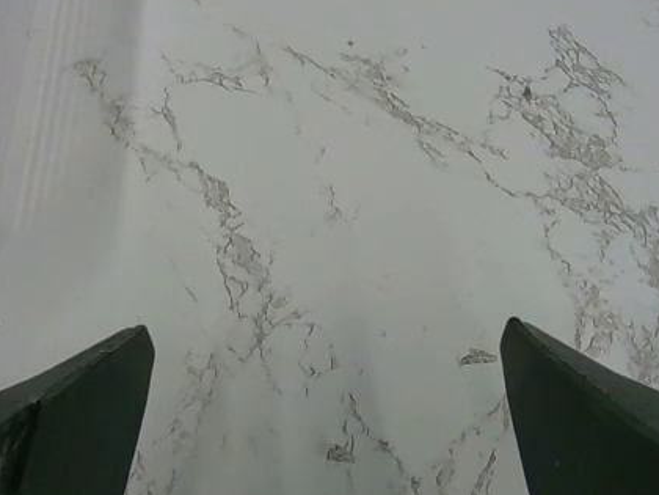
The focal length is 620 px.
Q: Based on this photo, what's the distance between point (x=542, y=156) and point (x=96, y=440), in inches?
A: 9.0 in
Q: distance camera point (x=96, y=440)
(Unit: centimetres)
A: 11.4 cm
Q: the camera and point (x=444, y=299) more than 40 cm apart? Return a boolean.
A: false
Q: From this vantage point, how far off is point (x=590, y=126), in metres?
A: 0.288 m
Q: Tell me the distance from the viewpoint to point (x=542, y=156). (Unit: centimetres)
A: 27.7 cm
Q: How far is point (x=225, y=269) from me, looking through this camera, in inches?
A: 9.5 in
